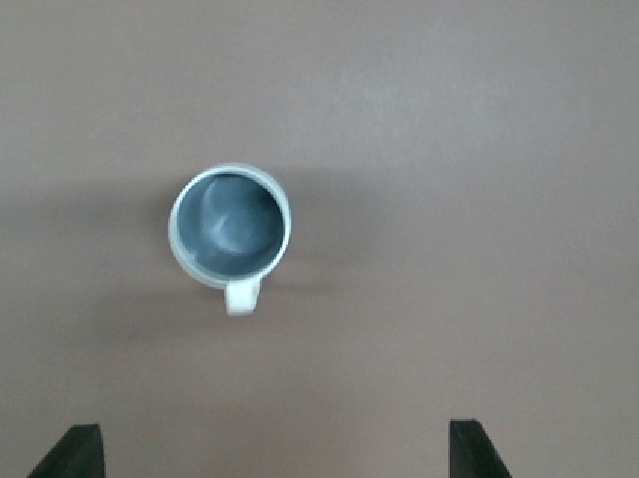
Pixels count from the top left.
What is the cup at (230, 221)'s position relative to the fingertips, in the tool frame? Use millimeters. 57 millimetres left, 19 millimetres up, 330 millimetres forward
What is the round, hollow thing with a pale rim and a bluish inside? A mug
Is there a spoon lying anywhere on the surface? No, there is no spoon on the surface.
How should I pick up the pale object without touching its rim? Grip it by the handle.
